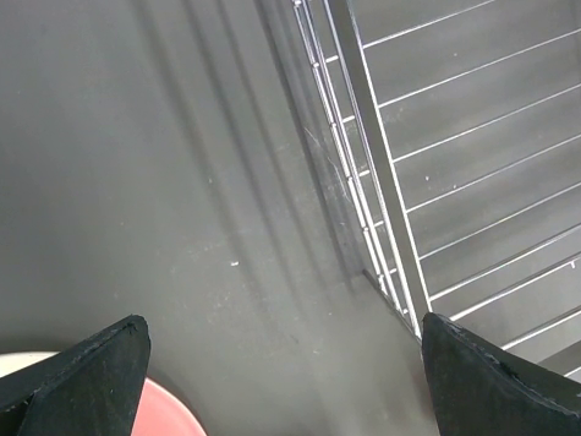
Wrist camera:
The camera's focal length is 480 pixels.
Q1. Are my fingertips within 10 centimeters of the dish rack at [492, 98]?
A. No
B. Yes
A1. A

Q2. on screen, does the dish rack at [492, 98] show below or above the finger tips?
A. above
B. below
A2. A

